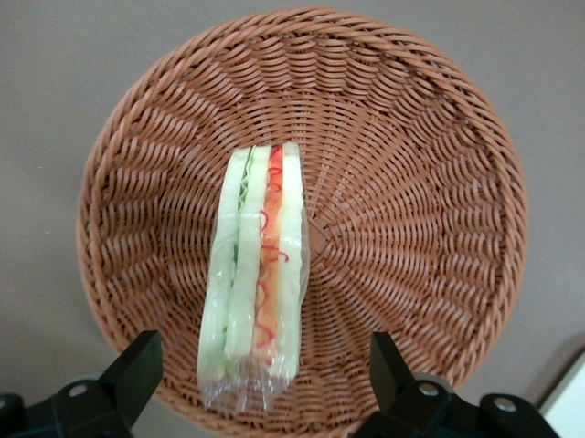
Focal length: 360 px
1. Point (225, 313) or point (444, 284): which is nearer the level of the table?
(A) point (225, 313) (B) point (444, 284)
(B)
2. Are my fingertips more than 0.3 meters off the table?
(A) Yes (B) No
(B)
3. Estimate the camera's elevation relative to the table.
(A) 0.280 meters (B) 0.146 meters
(A)
